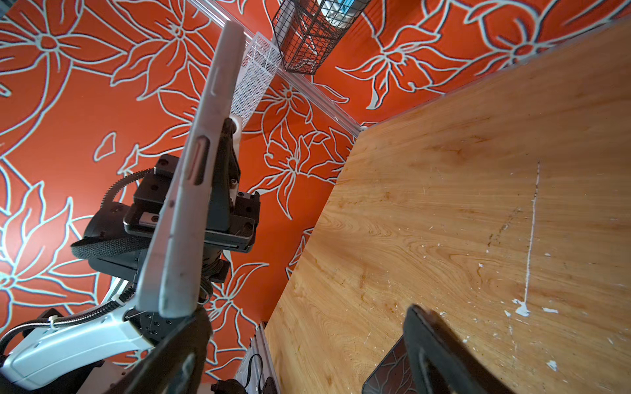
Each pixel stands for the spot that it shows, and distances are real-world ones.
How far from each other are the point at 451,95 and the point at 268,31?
526 mm

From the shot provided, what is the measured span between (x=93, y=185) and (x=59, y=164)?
0.083m

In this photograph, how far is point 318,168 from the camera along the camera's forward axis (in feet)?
2.691

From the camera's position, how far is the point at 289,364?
505mm

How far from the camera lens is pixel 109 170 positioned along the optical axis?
1.973ft

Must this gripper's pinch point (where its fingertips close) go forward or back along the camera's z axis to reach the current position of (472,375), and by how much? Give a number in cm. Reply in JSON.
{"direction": "back", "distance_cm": 3.5}

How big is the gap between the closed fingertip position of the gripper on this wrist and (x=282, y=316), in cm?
62.1

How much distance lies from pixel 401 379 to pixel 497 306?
0.472ft

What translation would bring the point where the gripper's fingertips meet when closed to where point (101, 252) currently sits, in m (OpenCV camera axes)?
(-0.199, 0.006, 0.119)

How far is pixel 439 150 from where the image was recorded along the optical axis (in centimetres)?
43.6

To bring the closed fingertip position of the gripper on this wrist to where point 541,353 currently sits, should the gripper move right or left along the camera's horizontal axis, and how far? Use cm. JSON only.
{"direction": "right", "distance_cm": 21.5}

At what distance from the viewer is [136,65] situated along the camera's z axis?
2.043 ft

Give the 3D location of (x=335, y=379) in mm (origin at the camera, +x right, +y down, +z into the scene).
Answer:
(47, 302, 378)

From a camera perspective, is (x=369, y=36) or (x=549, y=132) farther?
(x=369, y=36)

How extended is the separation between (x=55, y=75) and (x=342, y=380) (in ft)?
3.032

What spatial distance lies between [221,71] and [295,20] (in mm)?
569

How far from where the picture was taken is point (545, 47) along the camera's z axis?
0.365 meters

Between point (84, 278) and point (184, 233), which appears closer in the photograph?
point (184, 233)

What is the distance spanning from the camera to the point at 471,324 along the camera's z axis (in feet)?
0.839

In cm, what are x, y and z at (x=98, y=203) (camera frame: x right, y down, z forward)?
(-56.3, 3.2, 59.3)

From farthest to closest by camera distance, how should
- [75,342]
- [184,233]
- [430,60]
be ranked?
[430,60] > [75,342] > [184,233]

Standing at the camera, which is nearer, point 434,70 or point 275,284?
point 434,70

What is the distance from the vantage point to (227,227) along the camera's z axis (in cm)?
17.7

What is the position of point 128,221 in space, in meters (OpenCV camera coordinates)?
(-0.138, 0.023, 0.170)

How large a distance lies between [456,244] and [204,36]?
2.730ft

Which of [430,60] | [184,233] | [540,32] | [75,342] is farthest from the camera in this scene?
[430,60]

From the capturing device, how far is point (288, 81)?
776 millimetres
